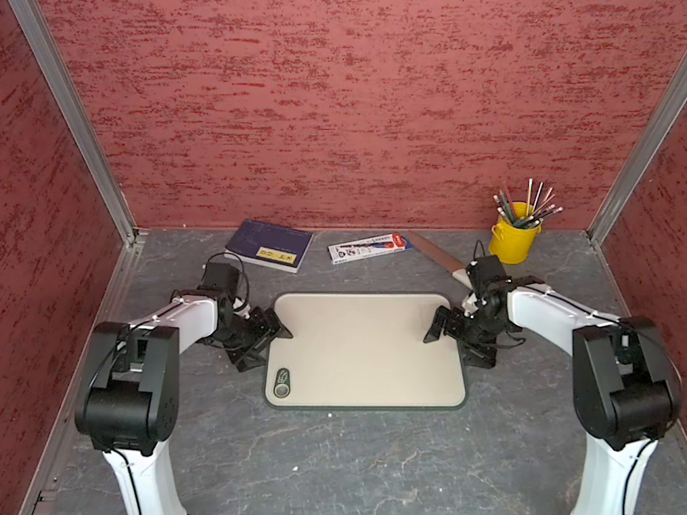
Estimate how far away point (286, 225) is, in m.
1.260
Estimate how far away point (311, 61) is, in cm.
92.2
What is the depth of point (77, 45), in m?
0.906
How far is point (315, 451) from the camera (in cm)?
88.6
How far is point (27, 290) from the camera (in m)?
0.873
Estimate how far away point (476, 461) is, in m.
0.878
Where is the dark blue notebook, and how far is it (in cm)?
(281, 248), 118.3 cm
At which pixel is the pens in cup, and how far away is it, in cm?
(536, 210), 111.3 cm
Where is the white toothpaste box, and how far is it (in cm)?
(344, 252), 117.3 cm
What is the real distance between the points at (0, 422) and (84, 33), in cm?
69.4
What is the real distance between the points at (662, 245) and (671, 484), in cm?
47.5
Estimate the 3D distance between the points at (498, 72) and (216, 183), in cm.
65.7
